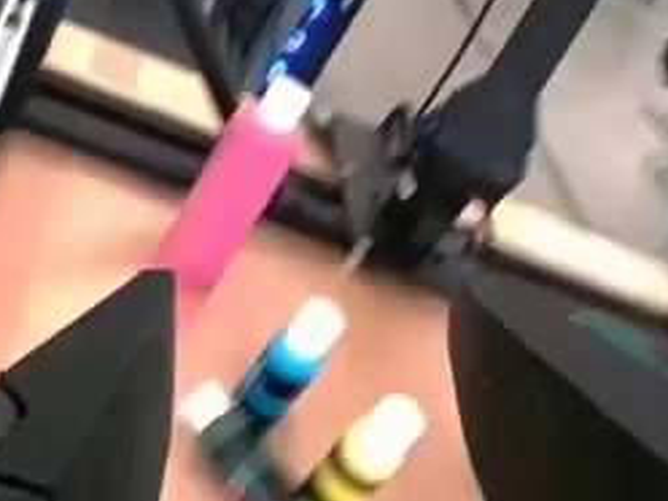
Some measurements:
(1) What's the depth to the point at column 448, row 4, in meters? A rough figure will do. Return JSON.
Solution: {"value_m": 4.20}
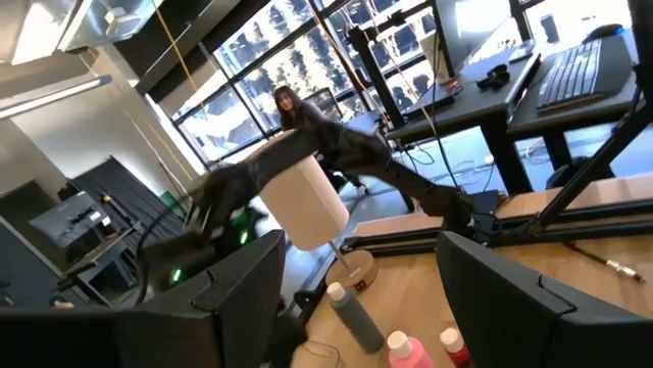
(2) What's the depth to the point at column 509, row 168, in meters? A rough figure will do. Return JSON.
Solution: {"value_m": 1.06}
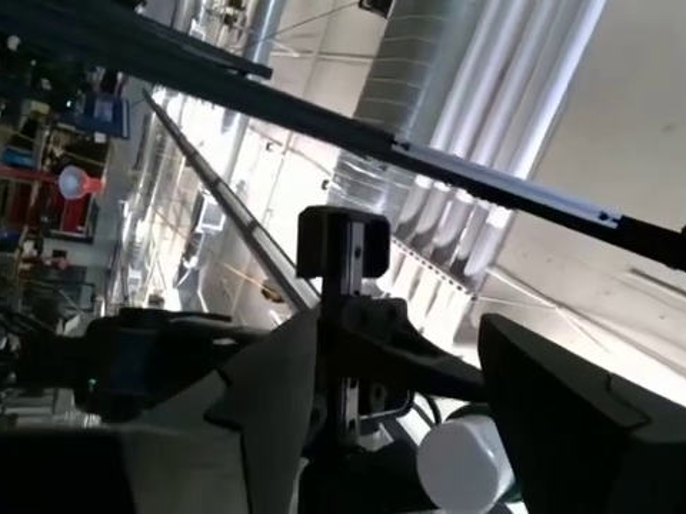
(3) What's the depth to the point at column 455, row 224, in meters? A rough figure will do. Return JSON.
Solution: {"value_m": 2.56}
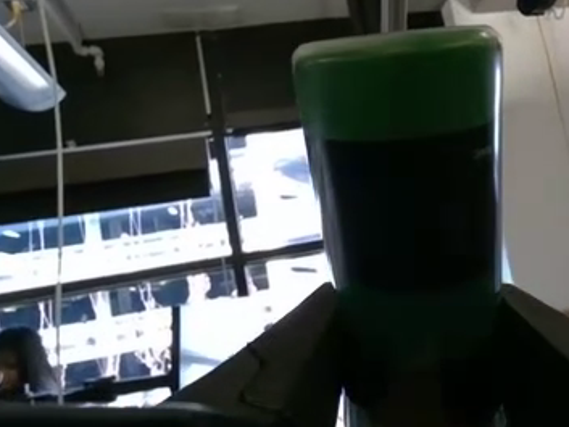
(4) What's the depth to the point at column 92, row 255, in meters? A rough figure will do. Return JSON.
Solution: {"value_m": 3.22}
